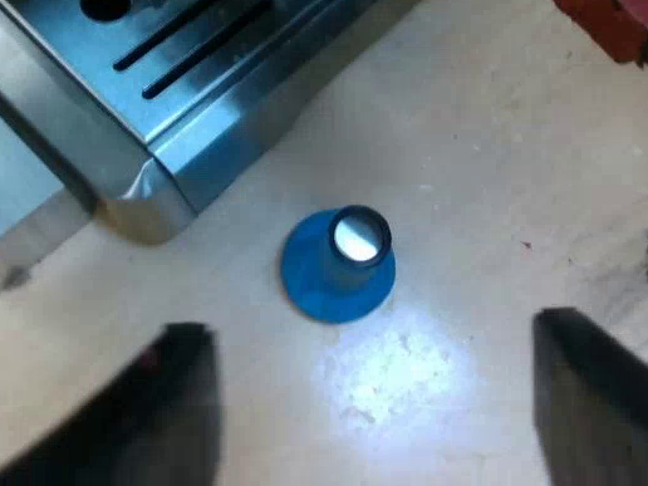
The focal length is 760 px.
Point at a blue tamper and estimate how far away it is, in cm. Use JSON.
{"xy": [340, 264], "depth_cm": 27.7}
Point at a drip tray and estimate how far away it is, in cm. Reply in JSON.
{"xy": [200, 21], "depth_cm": 30.3}
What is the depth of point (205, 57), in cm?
30.0
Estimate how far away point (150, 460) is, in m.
0.084
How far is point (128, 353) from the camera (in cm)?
32.1
